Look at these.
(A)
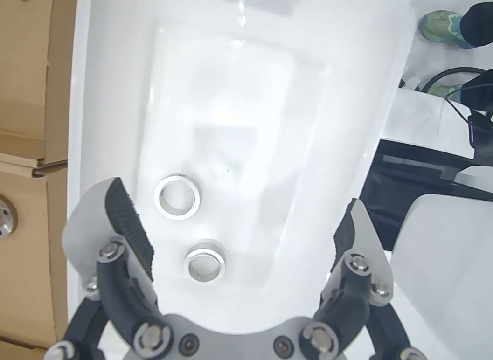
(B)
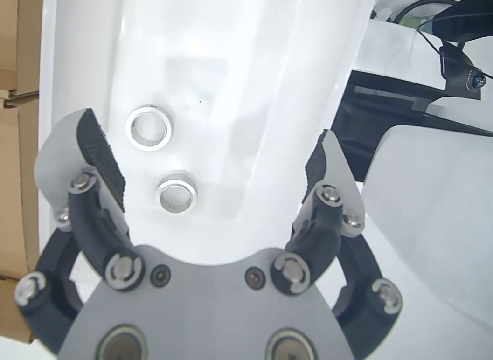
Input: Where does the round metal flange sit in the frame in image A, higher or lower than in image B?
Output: lower
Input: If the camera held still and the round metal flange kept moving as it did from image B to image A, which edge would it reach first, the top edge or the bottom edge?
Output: the bottom edge
